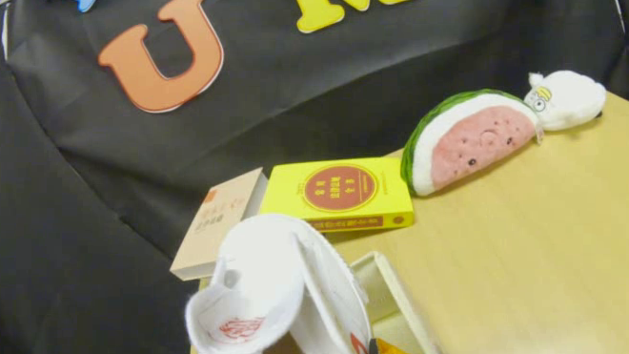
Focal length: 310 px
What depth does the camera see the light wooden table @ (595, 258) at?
around 27.1 centimetres
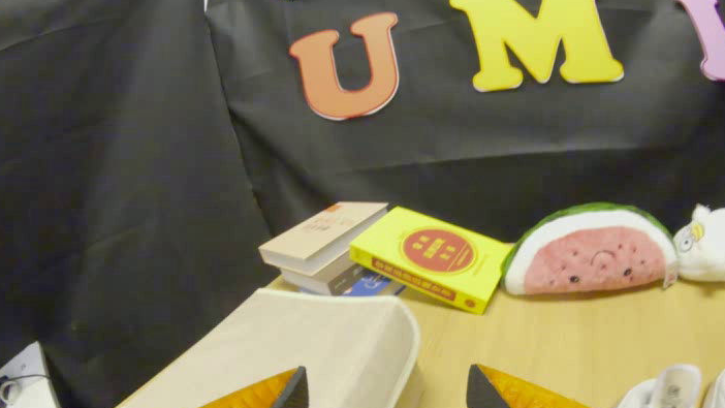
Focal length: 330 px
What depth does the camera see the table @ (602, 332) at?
around 34.2 centimetres
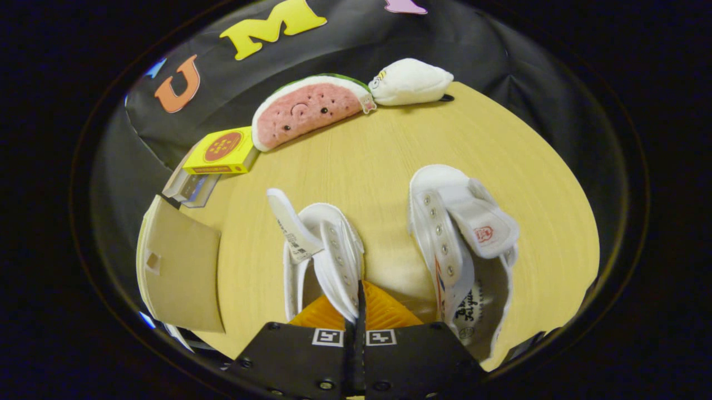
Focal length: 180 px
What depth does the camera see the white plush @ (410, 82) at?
around 26.9 centimetres
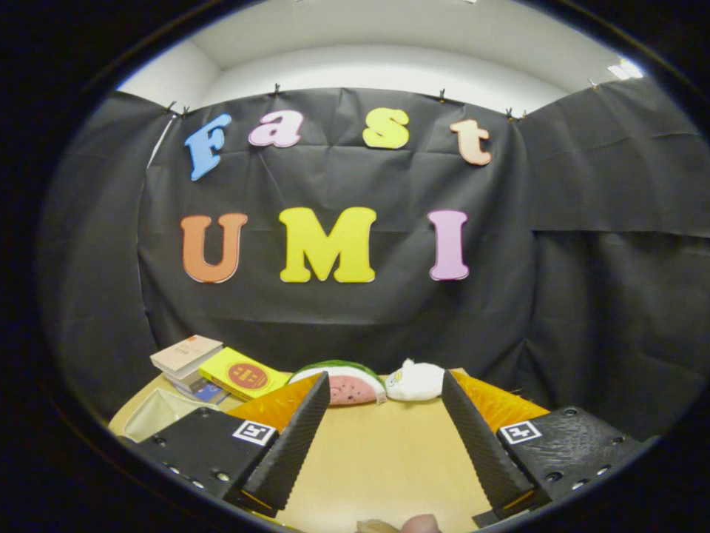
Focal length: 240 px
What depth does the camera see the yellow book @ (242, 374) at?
around 60.8 centimetres
